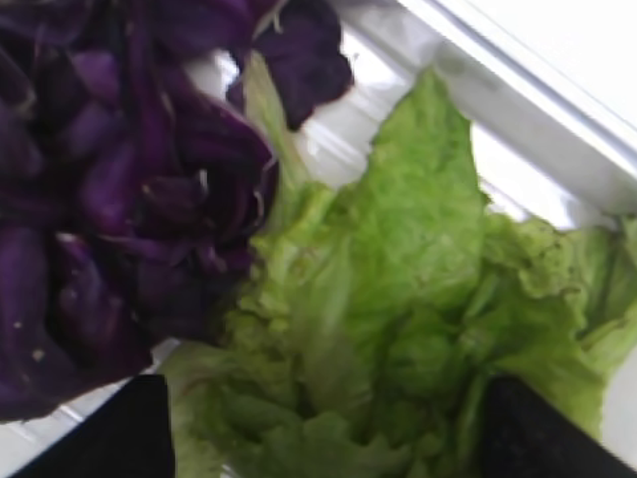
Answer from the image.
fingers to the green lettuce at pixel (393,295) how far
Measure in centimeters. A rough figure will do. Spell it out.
Three centimetres.
